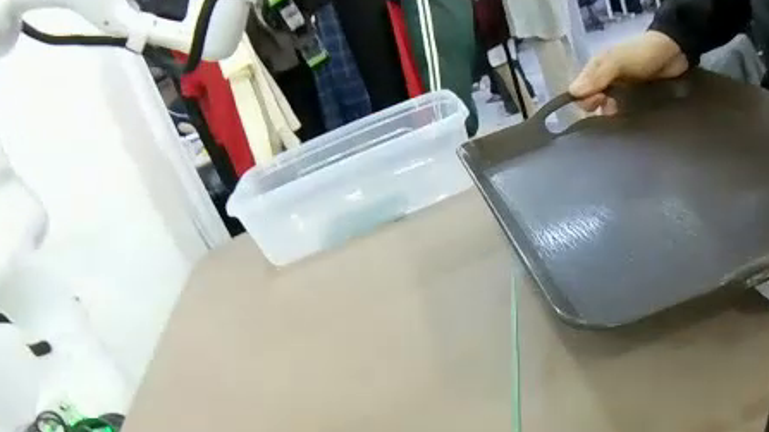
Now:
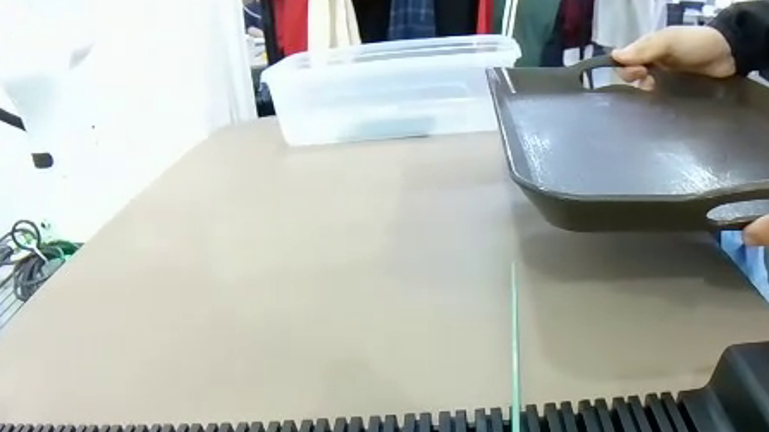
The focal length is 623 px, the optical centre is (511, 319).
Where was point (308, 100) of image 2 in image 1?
[281, 219]
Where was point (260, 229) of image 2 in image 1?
[289, 375]
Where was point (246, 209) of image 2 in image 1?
[265, 353]
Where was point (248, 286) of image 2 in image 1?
out of view
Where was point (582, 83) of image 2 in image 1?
[548, 129]
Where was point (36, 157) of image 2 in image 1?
[33, 347]
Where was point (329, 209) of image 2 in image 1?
[344, 332]
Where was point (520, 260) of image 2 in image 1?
[547, 342]
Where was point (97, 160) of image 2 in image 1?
[92, 330]
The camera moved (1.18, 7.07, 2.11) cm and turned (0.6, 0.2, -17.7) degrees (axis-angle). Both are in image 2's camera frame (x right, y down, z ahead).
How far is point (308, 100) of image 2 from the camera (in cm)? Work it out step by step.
In image 1: (281, 219)
Lens distortion: too large to triangulate
Estimated depth ≈ 70.2 cm
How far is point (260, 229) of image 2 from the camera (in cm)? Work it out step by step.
In image 1: (289, 375)
Lens distortion: too large to triangulate
Estimated depth ≈ 51.2 cm
